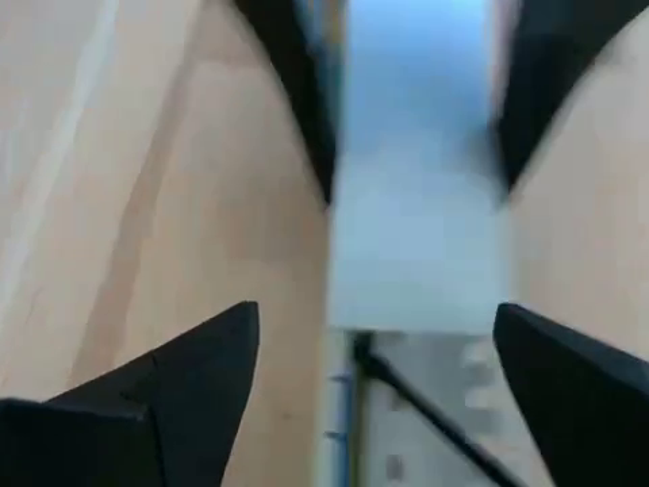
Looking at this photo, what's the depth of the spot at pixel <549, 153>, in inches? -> 8.2
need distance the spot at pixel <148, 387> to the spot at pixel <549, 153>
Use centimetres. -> 20.7
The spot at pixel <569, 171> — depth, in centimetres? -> 20.4
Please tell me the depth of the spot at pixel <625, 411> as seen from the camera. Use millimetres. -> 67
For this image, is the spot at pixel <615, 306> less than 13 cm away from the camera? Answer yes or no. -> No.
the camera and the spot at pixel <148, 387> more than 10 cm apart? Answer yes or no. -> No.
